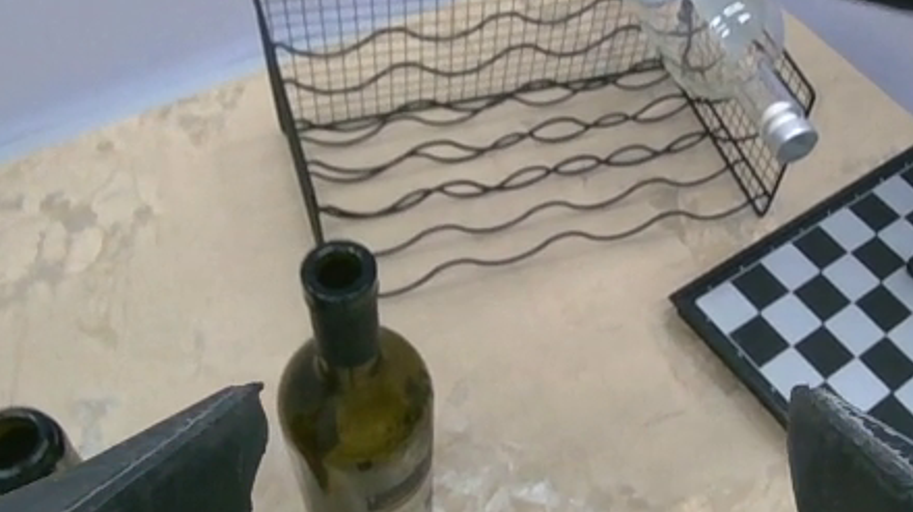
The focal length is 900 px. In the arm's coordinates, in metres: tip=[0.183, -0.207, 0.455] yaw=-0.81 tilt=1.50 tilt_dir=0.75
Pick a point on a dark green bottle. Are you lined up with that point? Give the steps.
Dark green bottle: at (355, 382)
Where the gripper would land if it went straight down: below the image
Gap right in the image ~ -0.060 m
Gap up in the image ~ 0.124 m
Image right, in the arm's axes = (cos(yaw), sin(yaw)) = (cos(-0.81), sin(-0.81)) = (0.689, -0.724)
Image up, in the arm's axes = (-sin(yaw), cos(yaw)) = (0.724, 0.689)
Move = gap right * image right + gap up * image up = -0.060 * (0.689, -0.724) + 0.124 * (0.724, 0.689) = (0.048, 0.129) m
New position = tip + move = (0.183, -0.207) + (0.048, 0.129) = (0.231, -0.078) m
Length of the move = sqrt(0.048**2 + 0.129**2) = 0.138 m
Lined up (within 0.02 m)? 0.138 >= 0.02, so no
